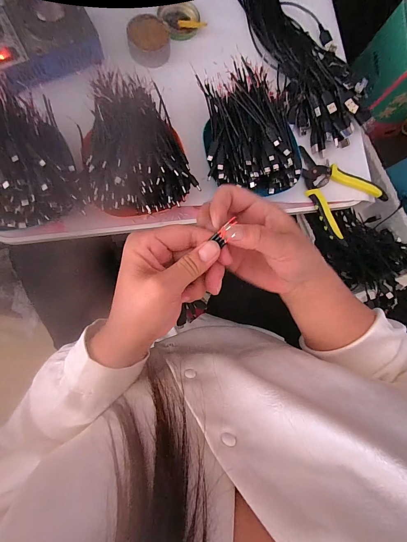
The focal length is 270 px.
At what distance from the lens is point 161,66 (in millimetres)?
429

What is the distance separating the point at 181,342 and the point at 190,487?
0.172 metres

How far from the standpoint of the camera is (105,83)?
13.57 inches

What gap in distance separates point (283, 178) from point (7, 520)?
1.405 ft

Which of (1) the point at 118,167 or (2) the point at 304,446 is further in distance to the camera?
(1) the point at 118,167

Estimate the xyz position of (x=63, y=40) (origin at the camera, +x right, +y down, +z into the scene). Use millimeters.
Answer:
(-192, -316, 375)

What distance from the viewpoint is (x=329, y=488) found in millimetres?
170

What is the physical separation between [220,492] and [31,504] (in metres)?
0.127

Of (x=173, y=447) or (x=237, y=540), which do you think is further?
(x=173, y=447)

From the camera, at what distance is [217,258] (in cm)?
22.4

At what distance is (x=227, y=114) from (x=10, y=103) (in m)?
0.271

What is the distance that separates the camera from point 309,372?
25.5 centimetres

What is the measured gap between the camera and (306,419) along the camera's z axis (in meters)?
0.201

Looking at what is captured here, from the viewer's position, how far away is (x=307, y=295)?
10.96 inches

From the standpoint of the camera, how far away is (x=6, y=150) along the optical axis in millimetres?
318

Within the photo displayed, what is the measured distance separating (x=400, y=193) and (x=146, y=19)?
0.679 meters

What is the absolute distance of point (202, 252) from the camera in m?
0.219

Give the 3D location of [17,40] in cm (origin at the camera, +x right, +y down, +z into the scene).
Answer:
(-24.6, -30.6, 36.2)

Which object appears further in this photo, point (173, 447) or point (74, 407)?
point (74, 407)

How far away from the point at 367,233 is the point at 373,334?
485 mm

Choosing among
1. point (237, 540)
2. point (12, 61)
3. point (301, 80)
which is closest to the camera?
point (237, 540)

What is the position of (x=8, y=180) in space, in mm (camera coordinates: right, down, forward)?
(-219, -102, 307)

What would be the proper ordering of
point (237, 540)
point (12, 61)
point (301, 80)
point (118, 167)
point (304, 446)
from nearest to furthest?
point (237, 540) < point (304, 446) < point (118, 167) < point (12, 61) < point (301, 80)
